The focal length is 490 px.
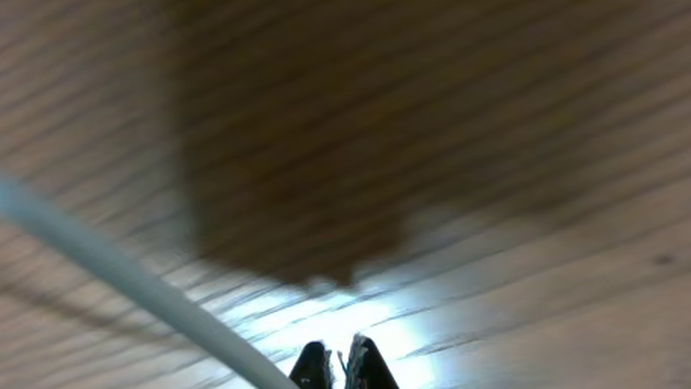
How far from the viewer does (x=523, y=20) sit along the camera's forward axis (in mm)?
102

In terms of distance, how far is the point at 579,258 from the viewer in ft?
0.378

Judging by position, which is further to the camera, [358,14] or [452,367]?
[452,367]

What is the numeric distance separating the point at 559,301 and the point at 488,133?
0.147 feet

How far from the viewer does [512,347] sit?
120mm

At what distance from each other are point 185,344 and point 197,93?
2.36 inches

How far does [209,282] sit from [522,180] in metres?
0.074

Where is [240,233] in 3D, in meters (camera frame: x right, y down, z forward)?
(-0.024, 0.009, 0.111)

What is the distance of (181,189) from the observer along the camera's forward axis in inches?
4.24

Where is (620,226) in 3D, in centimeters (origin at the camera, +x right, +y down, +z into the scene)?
(6.3, 0.7, 11.4)

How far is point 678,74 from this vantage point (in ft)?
0.348

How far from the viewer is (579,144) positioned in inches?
4.28

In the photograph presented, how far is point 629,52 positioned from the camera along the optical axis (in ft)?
0.343

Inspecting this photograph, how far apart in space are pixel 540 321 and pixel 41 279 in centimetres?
11.9

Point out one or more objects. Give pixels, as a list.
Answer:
- white cable [76,239]

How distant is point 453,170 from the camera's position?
0.357 feet

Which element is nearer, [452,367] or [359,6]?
[359,6]
